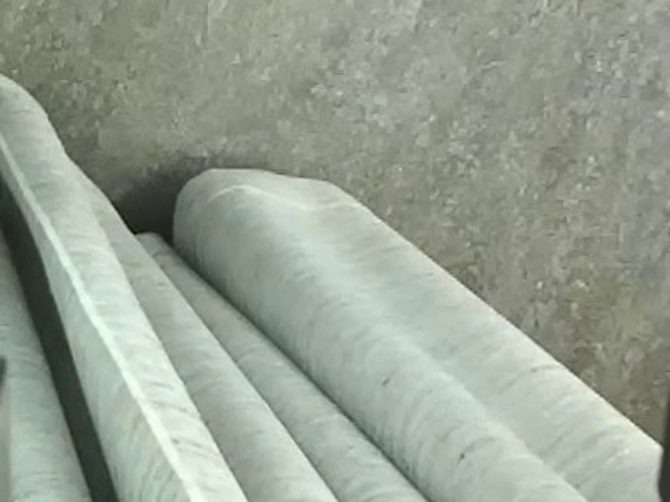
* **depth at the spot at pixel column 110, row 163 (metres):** 1.36
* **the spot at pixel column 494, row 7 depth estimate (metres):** 1.45
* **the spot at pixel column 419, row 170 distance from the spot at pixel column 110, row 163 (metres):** 0.37
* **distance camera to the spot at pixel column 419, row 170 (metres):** 1.47
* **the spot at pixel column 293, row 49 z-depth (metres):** 1.39
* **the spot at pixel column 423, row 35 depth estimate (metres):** 1.44
